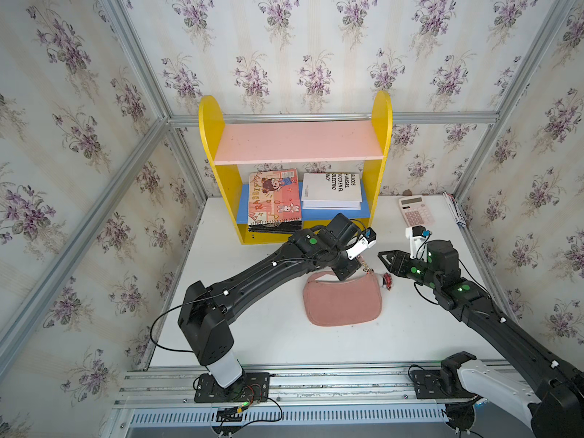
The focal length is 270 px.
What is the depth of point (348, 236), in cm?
60.6
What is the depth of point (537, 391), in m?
0.43
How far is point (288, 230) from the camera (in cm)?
107.0
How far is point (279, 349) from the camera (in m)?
0.94
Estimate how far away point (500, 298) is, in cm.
97.3
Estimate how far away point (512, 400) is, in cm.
50.0
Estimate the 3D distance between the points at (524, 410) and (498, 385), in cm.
7.1
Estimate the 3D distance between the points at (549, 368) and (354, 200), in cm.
67.6
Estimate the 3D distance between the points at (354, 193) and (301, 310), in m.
0.45
